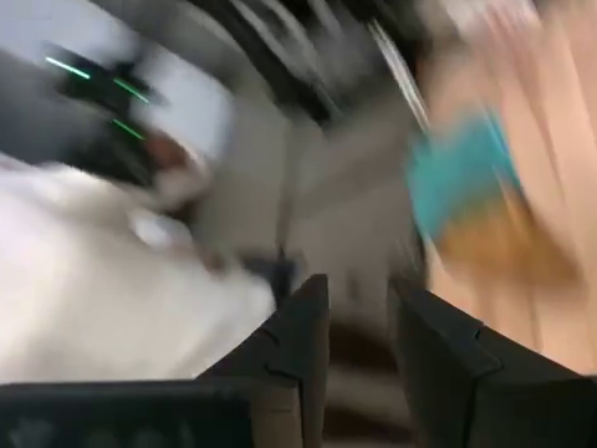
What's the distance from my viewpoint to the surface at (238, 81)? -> Approximately 442.3 cm.
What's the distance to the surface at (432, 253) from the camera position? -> Its depth is about 54.8 cm.
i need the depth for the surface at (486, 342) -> It's 6.8 cm away.
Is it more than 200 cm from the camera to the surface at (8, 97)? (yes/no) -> yes
